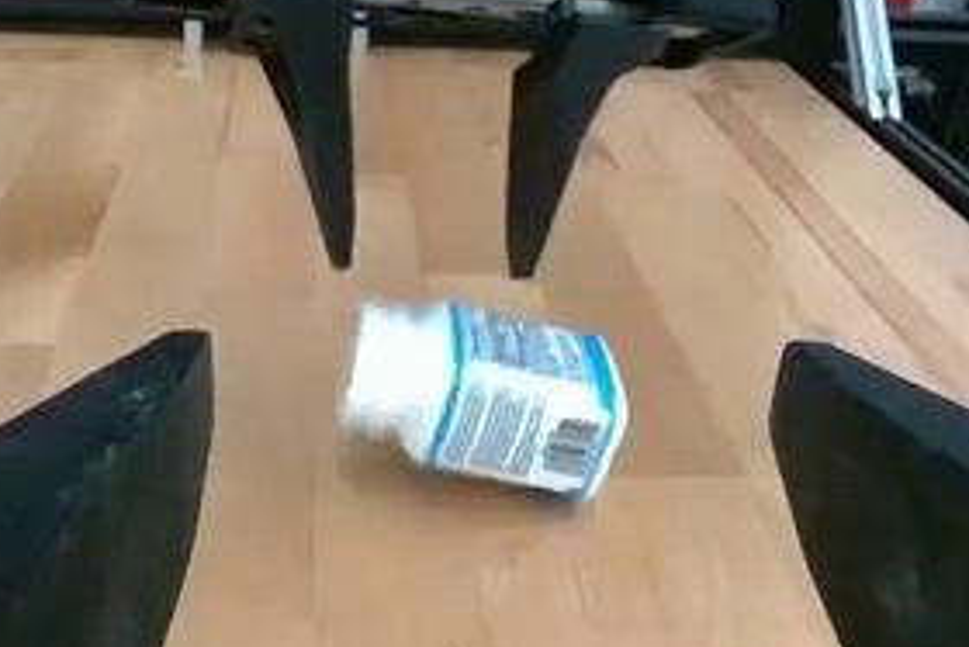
[INFO] the white bottle @ (493, 389) end-to-end length (m): 0.082
[INFO] the white bottle @ (493, 389) aperture needed (m): 0.047
[INFO] the white bottle @ (493, 389) distance from lens (m): 0.323
